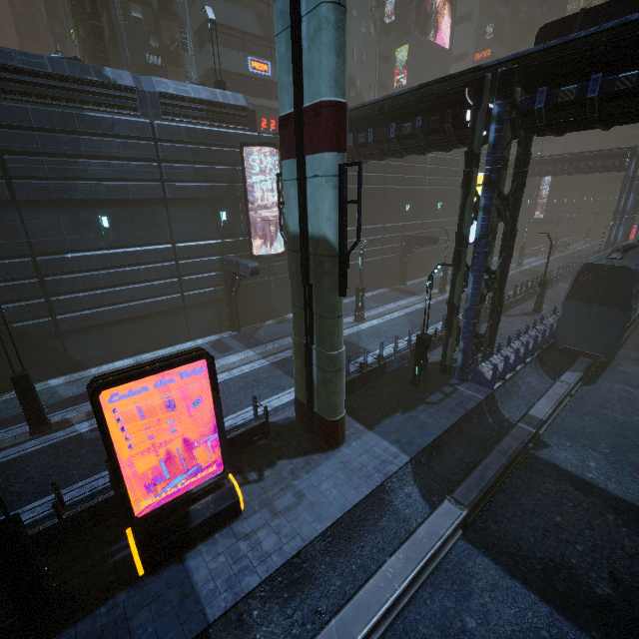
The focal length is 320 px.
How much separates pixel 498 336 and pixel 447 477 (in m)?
11.7

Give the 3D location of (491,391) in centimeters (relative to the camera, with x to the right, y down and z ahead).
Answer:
(756, 318, 1402)

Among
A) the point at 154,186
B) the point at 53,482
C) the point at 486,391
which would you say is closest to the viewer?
the point at 53,482

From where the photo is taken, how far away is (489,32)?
58875 mm

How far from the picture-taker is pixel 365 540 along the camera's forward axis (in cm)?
875

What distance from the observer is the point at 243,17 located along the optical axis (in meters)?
25.7

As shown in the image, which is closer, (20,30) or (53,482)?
(53,482)

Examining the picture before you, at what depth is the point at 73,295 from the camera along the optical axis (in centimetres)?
1552

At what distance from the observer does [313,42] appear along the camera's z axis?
731 cm

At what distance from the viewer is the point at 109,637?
632cm

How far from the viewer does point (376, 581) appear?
7469 mm

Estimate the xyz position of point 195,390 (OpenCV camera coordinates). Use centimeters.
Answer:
(-569, 327, 1462)

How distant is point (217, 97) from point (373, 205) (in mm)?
14251

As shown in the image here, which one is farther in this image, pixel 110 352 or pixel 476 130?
pixel 110 352

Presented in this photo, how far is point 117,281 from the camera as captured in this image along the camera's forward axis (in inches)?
650

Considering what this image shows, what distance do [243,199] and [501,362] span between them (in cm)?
1718

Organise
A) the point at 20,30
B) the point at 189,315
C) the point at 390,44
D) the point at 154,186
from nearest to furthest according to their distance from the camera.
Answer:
the point at 154,186, the point at 189,315, the point at 390,44, the point at 20,30

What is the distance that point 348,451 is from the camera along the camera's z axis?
428 inches

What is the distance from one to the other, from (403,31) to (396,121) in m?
38.1

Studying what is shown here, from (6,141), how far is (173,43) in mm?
19937

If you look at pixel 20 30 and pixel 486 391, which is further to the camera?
pixel 20 30

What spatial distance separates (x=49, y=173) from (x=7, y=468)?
38.8ft

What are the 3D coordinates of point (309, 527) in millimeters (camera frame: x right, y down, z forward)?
(-274, 5447, 8359)
